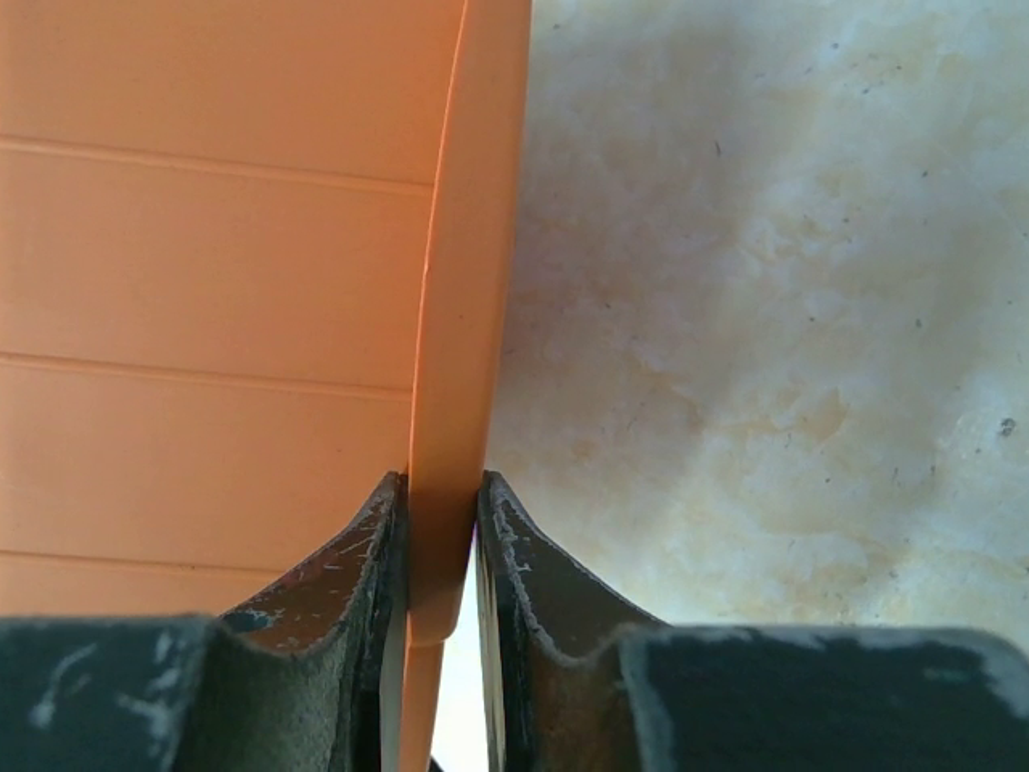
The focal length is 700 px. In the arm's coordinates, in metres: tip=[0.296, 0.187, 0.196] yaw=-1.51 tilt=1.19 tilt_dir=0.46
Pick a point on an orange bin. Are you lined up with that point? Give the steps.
Orange bin: at (240, 156)
Going straight down, the gripper lands at: (764, 495)
Offset right in the picture ~ -0.026 m
Offset up in the picture ~ 0.070 m
Picture right, in the arm's axes = (cos(yaw), sin(yaw)) = (cos(-1.51), sin(-1.51)) = (0.061, -0.998)
Picture up, in the arm's axes = (-sin(yaw), cos(yaw)) = (0.998, 0.061)
Move = offset right * picture right + offset up * picture up = -0.026 * (0.061, -0.998) + 0.070 * (0.998, 0.061) = (0.068, 0.030) m
New position = tip + move = (0.296, 0.187) + (0.068, 0.030) = (0.364, 0.217) m
Length of the move = sqrt(0.068**2 + 0.030**2) = 0.074 m
Lined up (within 0.02 m)? 0.074 >= 0.02, so no
